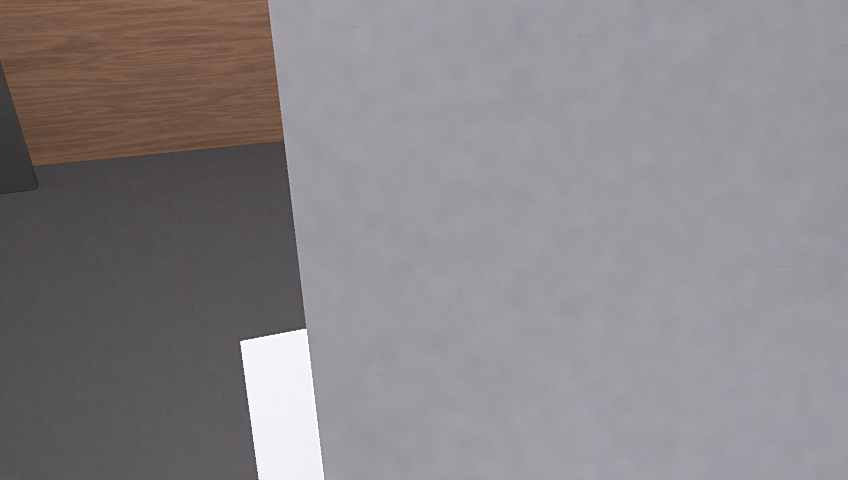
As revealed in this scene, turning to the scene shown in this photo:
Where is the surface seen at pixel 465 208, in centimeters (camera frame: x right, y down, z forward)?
(1.6, -1.2, 25.6)

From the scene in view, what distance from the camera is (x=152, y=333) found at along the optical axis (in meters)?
2.194

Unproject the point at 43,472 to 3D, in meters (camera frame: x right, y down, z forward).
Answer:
(-0.944, 0.577, 1.695)

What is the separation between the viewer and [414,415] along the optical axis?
0.313 metres

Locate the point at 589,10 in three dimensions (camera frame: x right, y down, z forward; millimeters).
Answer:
(52, -72, 213)

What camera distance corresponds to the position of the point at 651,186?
0.236 meters

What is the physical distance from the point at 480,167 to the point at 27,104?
366.9 centimetres

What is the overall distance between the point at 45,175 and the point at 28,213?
434 mm

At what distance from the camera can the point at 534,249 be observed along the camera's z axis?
258 millimetres

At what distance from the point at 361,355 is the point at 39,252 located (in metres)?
2.782

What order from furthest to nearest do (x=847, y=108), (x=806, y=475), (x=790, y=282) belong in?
(x=806, y=475) > (x=790, y=282) > (x=847, y=108)

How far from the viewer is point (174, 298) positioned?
7.775 feet

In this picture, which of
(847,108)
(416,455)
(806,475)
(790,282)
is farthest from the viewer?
(416,455)

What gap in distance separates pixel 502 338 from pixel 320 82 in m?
0.125

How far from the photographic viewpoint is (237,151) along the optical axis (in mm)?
3577

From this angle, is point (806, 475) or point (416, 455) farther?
point (416, 455)

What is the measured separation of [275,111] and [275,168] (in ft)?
1.363

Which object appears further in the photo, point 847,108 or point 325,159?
point 325,159

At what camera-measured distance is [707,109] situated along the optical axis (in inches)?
8.64

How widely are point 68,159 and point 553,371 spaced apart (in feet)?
12.194

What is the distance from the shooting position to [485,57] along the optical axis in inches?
8.97

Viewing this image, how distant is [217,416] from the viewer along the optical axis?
73.24 inches

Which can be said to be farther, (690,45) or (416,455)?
(416,455)
